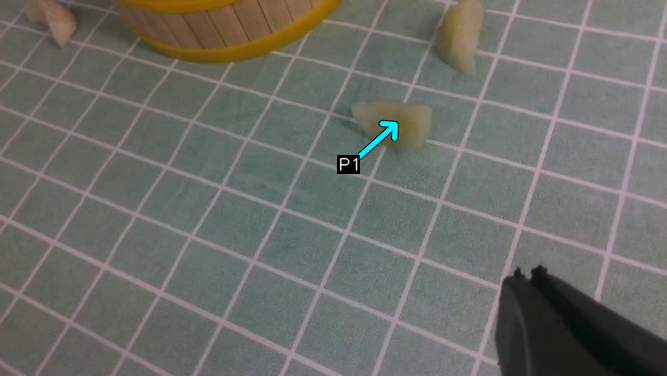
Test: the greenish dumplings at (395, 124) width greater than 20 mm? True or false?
True.
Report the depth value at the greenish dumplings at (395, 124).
Somewhere near 302 mm.
